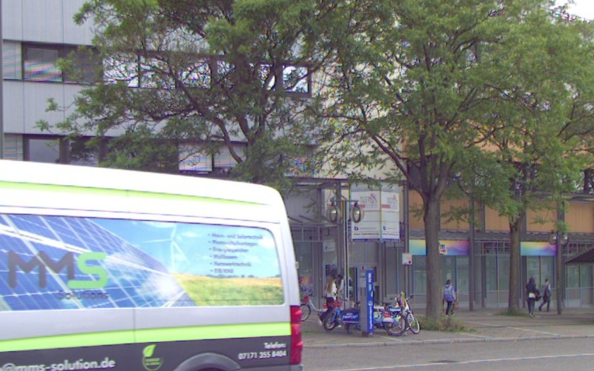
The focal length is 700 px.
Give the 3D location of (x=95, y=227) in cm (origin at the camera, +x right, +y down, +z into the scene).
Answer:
(-177, 35, 599)

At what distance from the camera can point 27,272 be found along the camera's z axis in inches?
218

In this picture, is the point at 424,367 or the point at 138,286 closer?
the point at 138,286

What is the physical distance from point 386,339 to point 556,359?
15.0 ft

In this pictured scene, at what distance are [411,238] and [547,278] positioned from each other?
45.0ft

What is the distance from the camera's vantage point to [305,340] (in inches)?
281

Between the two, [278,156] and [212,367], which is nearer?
[212,367]

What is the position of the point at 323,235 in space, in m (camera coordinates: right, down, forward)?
(0.27, 0.51, 7.39)

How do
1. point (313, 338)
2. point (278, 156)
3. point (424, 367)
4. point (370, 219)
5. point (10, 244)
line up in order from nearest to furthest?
point (10, 244)
point (313, 338)
point (424, 367)
point (278, 156)
point (370, 219)

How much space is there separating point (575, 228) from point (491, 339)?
2635 cm

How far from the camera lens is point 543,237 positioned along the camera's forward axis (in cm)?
3824

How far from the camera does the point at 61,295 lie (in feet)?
18.6

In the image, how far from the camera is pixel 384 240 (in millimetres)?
34520

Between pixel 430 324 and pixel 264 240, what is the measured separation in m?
16.4

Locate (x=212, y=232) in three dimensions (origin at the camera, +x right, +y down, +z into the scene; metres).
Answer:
(-0.82, 0.43, 6.64)

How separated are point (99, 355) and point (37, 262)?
3.09ft

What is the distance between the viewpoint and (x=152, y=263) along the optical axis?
6220 mm

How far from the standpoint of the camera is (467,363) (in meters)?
14.0

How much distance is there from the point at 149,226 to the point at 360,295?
1405 centimetres

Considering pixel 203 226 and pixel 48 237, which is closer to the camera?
pixel 48 237

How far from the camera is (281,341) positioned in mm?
6881

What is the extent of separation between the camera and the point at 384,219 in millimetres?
31379

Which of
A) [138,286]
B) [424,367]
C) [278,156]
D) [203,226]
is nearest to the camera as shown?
[138,286]
